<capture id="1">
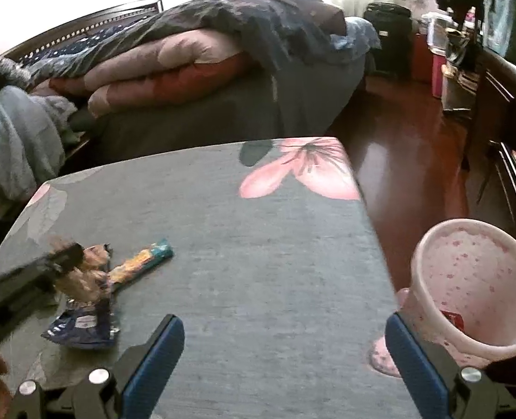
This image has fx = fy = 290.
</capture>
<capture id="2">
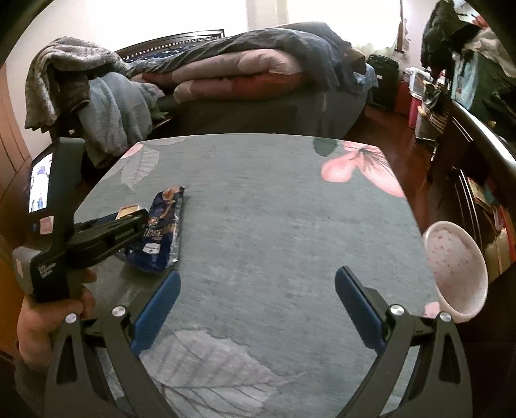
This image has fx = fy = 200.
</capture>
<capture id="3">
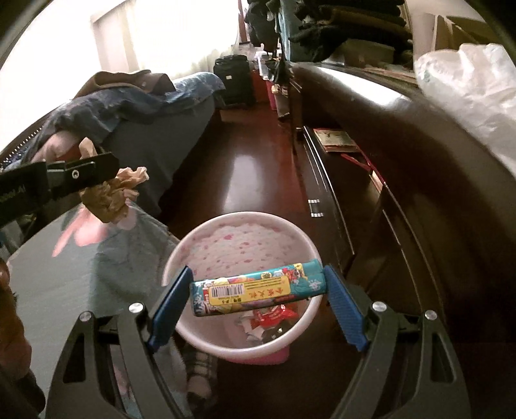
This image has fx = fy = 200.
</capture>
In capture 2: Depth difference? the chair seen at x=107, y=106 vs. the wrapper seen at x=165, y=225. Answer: About 258 millimeters further away.
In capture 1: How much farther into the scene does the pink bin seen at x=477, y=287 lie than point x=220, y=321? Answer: I'd say 175 millimeters.
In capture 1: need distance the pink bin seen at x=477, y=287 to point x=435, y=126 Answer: Looks like 1546 millimeters.
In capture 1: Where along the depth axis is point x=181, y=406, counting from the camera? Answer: Looks like 159 millimeters.
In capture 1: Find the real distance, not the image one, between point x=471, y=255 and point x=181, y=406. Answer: Straight line: 464 millimeters.
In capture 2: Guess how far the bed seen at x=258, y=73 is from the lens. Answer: Approximately 473 millimeters.
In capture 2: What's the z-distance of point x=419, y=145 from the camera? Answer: 1380 millimeters or so.
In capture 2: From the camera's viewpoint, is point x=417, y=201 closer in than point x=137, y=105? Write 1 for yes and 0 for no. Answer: 0
